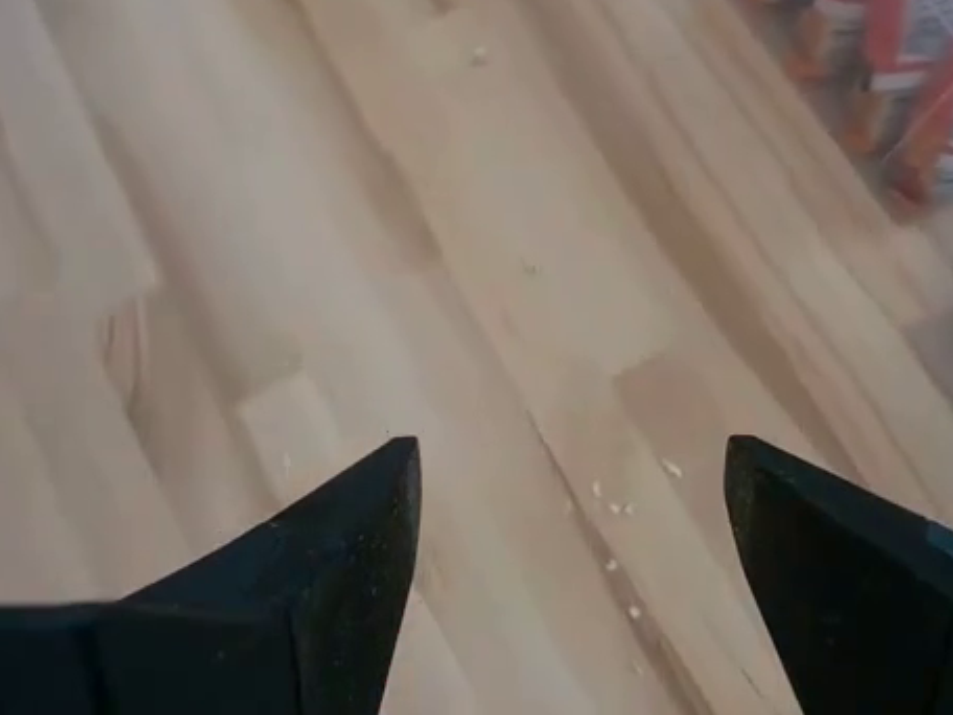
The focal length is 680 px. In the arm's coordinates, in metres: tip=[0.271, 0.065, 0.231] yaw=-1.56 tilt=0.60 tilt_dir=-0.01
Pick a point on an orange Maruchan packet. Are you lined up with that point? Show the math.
Orange Maruchan packet: pixel (830, 26)
Where the gripper would land if lowered vertically: (534, 493)
Offset right in the image ≈ 0.162 m
Offset up in the image ≈ 0.246 m
Image right, in the arm's axes = (cos(yaw), sin(yaw)) = (cos(-1.56), sin(-1.56)) = (0.011, -1.000)
Image up, in the arm's axes = (-sin(yaw), cos(yaw)) = (1.000, 0.011)
Move = offset right * image right + offset up * image up = 0.162 * (0.011, -1.000) + 0.246 * (1.000, 0.011) = (0.248, -0.159) m
Target = tip + move = (0.271, 0.065) + (0.248, -0.159) = (0.519, -0.094) m
Length of the move = sqrt(0.248^2 + (-0.159)^2) = 0.295 m
Lined up (within 0.02 m)? 0.295 >= 0.02, so no
